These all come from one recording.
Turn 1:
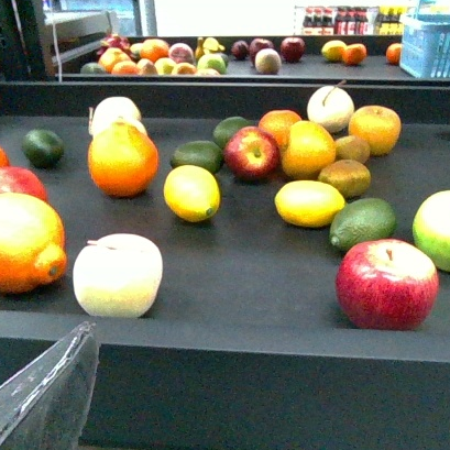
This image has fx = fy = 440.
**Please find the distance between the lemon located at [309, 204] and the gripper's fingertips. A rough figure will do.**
The fingertips are 17 in from the lemon located at [309, 204].

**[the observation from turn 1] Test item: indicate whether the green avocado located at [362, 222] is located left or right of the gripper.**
Hmm, right.

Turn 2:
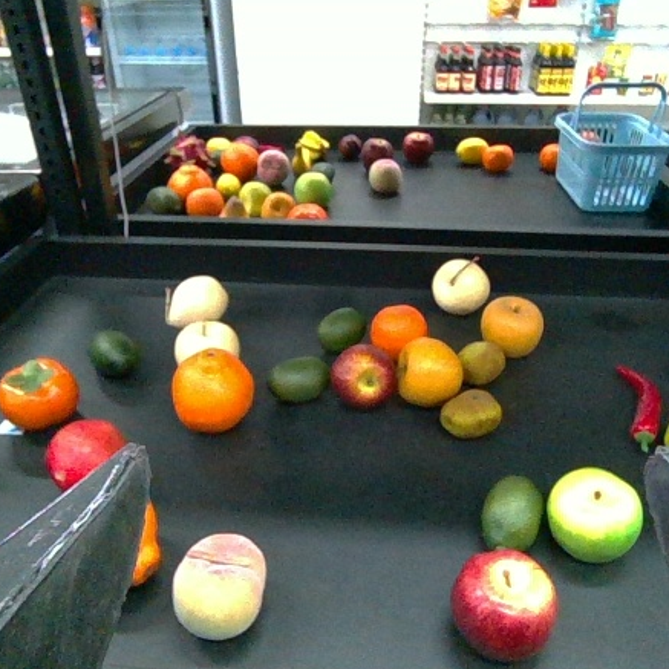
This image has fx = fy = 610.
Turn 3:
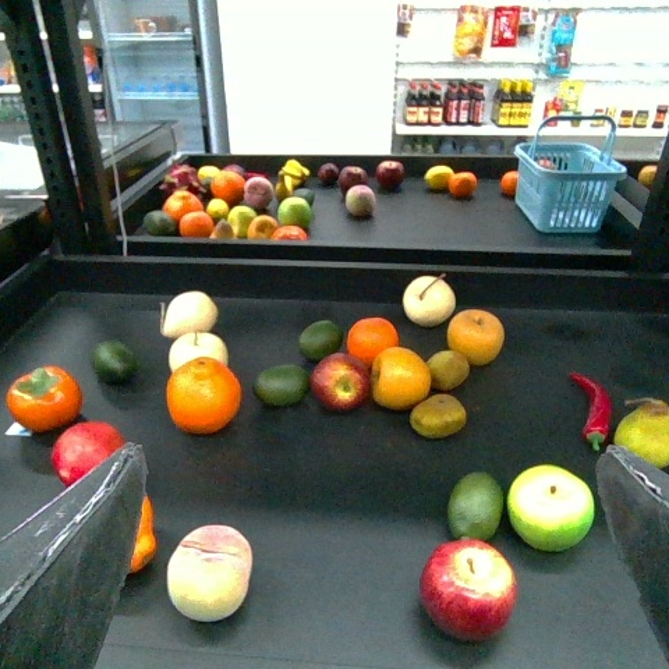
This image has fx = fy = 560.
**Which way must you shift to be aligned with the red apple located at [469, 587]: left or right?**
Should be right.

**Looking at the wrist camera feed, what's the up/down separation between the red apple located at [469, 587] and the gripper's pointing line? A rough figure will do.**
Move 14 in down.

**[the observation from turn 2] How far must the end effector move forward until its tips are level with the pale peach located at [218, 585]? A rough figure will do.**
Around 10 in to go.

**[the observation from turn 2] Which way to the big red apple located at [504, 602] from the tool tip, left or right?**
The answer is right.

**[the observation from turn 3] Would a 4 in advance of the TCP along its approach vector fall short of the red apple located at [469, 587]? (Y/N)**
Y

